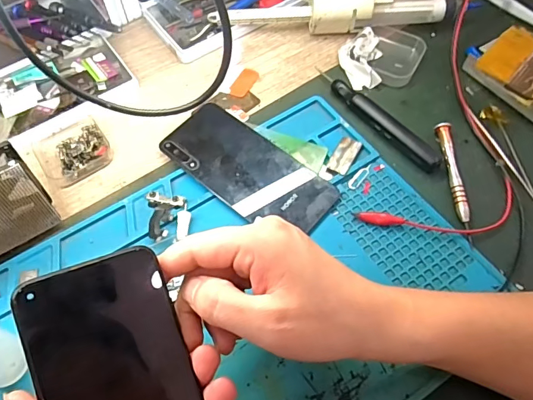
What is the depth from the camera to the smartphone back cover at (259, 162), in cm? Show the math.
Opposite edges: (179, 126), (318, 224)
Physical size across the line of sight ≈ 15.0 cm
Apparent size = sqrt((318 - 179)^2 + (224 - 126)^2) = 170 px
Focal length ≈ 440 px
Distance = focal length * physical size / apparent size = 440 * 15.0 / 170 = 38.8 cm
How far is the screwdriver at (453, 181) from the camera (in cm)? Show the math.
Opposite edges: (441, 122), (466, 228)
Physical size across the line of sight ≈ 9.0 cm
Apparent size = sqrt((466 - 441)^2 + (228 - 122)^2) = 109 px
Distance = focal length * physical size / apparent size = 440 * 9.0 / 109 = 36.3 cm
